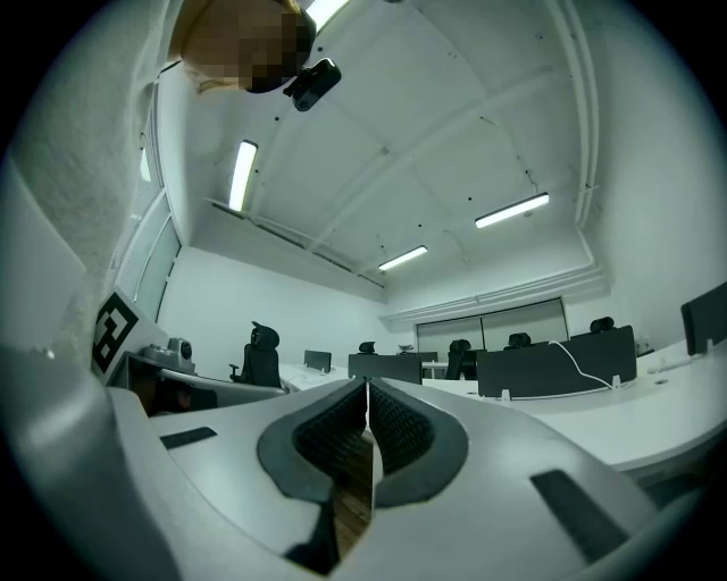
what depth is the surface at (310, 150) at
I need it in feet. 6.6
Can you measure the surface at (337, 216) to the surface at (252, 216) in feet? 5.5
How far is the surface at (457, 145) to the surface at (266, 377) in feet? 10.7
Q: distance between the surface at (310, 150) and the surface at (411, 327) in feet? 15.1
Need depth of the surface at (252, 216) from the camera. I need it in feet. 9.2
